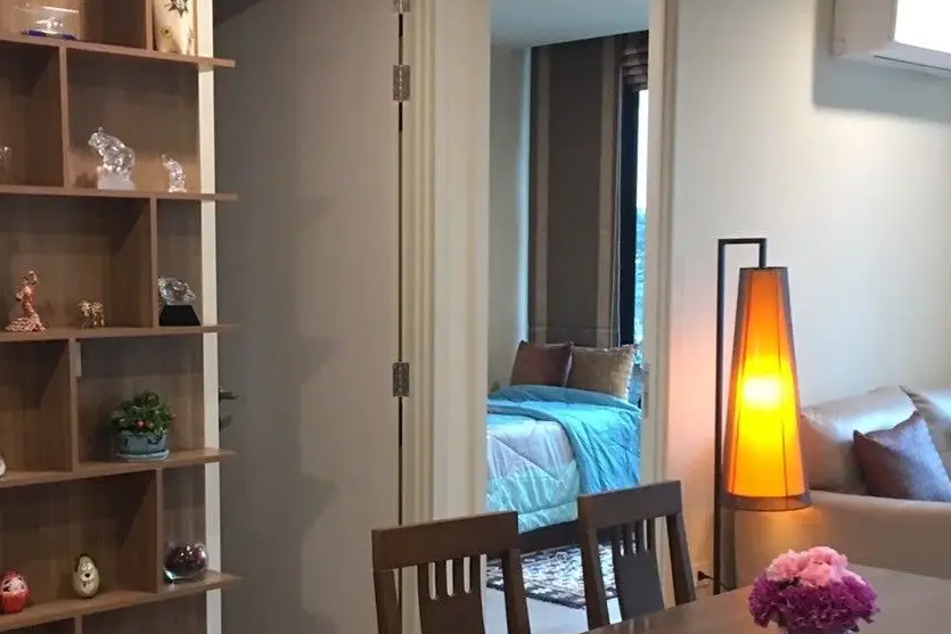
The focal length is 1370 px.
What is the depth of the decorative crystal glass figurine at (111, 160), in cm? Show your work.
Edges: (103, 129), (117, 191)
Physical size ≈ 14.2 cm
Size in pixels = √((117 - 103)² + (191 - 129)²) = 64 px
Depth = focal length · physical size / size in pixels = 1370 · 14.2 / 64 = 304.0 cm
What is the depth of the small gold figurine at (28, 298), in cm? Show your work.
Edges: (30, 270), (29, 334)
Physical size ≈ 13.8 cm
Size in pixels = √((30 - 29)² + (334 - 270)²) = 64 px
Depth = focal length · physical size / size in pixels = 1370 · 13.8 / 64 = 295.4 cm
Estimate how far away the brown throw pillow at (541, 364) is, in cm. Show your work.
Edges: (512, 364), (571, 364)
Physical size ≈ 31.7 cm
Size in pixels = 571 - 512 = 59 px
Depth = focal length · physical size / size in pixels = 1370 · 31.7 / 59 = 736.1 cm
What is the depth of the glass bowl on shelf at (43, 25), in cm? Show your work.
Edges: (14, 19), (80, 24)
Physical size ≈ 14.4 cm
Size in pixels = √((80 - 14)² + (24 - 19)²) = 66 px
Depth = focal length · physical size / size in pixels = 1370 · 14.4 / 66 = 298.9 cm
